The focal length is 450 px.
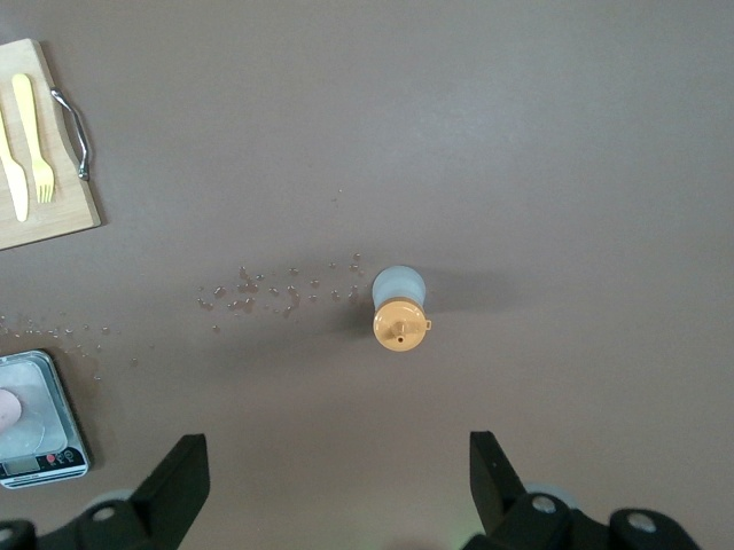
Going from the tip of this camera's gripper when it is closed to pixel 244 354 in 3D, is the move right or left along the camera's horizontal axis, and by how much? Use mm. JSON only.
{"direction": "left", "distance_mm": 167}

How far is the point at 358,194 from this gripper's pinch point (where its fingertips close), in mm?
447

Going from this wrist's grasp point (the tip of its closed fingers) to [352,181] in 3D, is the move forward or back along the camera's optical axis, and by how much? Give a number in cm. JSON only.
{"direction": "forward", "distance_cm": 41.1}

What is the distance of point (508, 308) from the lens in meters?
0.596

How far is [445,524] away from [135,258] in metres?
0.597

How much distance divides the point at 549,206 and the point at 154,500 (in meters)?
0.557

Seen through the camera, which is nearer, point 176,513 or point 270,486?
point 176,513

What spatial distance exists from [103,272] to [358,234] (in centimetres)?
36.4

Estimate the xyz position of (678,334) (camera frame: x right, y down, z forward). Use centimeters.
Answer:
(41.3, 7.7, 58.9)

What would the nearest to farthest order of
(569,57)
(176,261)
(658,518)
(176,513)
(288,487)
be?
(658,518), (176,513), (569,57), (176,261), (288,487)

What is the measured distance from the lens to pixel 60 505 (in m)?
0.701

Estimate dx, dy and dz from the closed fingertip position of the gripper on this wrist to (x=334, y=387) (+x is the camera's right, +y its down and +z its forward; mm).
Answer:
(-40, 99, 469)

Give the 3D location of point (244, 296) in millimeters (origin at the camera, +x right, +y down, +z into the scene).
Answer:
(-173, 27, 614)

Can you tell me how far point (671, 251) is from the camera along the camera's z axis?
56.8 centimetres

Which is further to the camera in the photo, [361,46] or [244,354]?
[244,354]

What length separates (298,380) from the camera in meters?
0.634

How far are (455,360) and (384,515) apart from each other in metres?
0.270

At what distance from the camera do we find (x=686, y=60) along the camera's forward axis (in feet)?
1.720

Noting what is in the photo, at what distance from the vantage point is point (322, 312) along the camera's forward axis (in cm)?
61.2

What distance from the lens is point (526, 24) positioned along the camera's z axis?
0.527 m

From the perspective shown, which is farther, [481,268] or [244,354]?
[244,354]

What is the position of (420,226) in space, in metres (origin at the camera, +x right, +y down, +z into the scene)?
(0.066, -0.066, 0.582)

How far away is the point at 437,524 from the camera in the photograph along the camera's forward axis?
66.7 centimetres

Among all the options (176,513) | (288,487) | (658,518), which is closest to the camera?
(658,518)

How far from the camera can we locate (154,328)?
63.1 centimetres

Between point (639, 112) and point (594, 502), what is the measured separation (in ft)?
1.782

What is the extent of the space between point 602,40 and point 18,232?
79.0 centimetres
